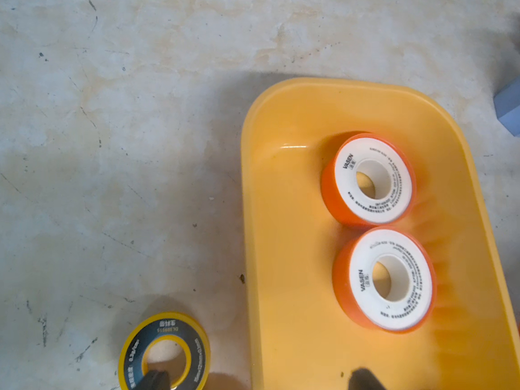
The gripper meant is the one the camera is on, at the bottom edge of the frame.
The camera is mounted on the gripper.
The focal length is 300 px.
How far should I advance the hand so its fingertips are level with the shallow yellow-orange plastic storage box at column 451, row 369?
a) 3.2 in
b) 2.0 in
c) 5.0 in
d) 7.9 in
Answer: a
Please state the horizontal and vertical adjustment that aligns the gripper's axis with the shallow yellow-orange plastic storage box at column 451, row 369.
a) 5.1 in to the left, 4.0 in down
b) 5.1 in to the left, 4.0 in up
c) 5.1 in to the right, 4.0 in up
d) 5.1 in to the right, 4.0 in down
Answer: d
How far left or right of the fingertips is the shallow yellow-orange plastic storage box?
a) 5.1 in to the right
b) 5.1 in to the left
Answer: a
